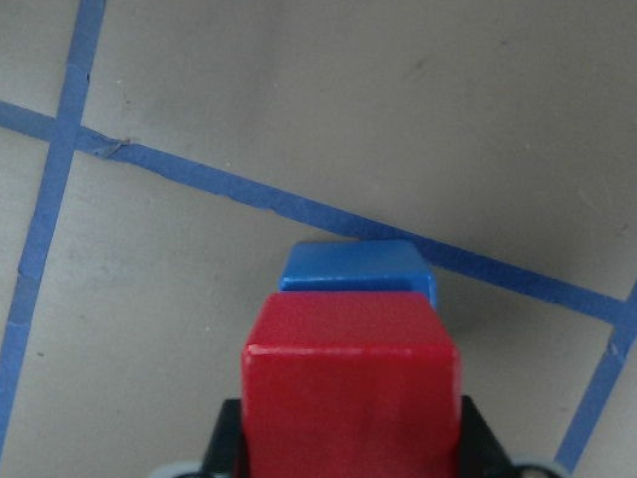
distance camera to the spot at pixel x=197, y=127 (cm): 21.7
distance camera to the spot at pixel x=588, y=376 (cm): 23.4
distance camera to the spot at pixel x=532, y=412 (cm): 23.8
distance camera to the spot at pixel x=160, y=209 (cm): 22.5
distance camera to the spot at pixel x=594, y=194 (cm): 21.9
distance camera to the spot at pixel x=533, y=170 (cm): 21.8
